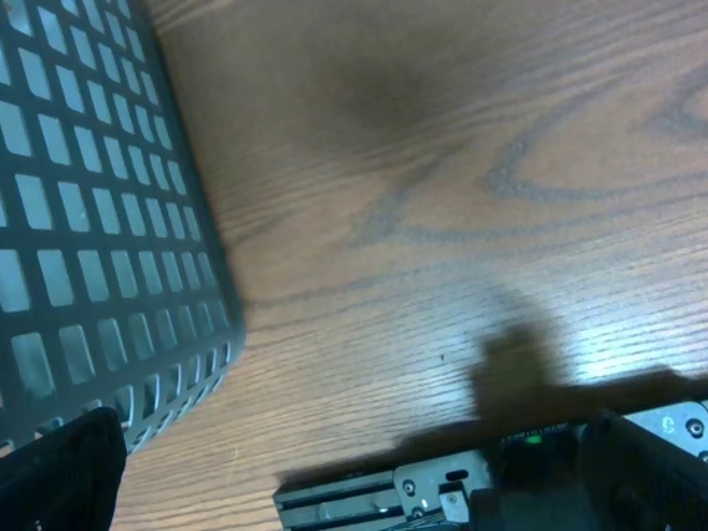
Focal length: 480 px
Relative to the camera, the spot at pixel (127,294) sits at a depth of 0.250 m.
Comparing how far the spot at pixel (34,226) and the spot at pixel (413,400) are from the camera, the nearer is the spot at pixel (34,226).
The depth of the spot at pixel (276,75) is 0.376 m.
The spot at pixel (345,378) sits 0.374 m from the camera.
